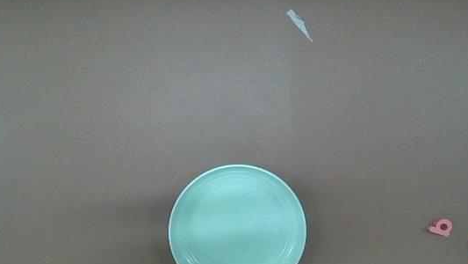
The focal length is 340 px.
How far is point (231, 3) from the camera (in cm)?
47.8
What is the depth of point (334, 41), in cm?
48.3
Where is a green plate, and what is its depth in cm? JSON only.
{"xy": [238, 220], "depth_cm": 50.4}
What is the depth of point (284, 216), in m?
0.497
